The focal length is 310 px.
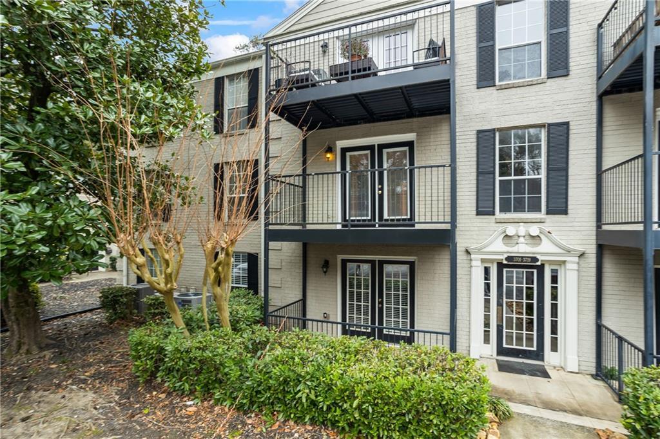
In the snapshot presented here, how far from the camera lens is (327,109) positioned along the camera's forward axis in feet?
22.3

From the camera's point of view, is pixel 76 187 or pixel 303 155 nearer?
pixel 76 187

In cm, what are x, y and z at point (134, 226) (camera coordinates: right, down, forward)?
(-320, 11, 500)

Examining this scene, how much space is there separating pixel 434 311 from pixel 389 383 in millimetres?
3471

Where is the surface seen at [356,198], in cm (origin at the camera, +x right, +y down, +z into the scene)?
(63, -50, 736)

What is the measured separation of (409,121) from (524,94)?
227 centimetres

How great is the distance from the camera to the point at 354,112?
6926 millimetres

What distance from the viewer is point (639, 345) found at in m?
5.53

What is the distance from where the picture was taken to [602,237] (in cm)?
548

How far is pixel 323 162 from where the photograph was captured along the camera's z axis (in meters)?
7.62

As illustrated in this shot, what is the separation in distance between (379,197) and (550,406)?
4702 mm

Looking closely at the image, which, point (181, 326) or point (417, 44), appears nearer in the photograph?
point (181, 326)

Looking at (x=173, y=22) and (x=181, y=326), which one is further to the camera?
(x=173, y=22)

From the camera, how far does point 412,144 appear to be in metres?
7.02

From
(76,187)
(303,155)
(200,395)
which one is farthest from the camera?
(303,155)

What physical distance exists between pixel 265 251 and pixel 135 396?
351 centimetres

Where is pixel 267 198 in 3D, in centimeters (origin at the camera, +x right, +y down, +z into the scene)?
(-141, -47, 686)

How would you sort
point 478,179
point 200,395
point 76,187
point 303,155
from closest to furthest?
point 200,395 → point 76,187 → point 478,179 → point 303,155

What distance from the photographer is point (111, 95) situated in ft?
16.5

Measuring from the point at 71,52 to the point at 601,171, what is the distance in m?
9.26

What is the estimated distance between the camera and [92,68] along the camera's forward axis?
5047 millimetres

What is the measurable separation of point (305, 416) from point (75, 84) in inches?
238

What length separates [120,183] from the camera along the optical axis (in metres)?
4.16
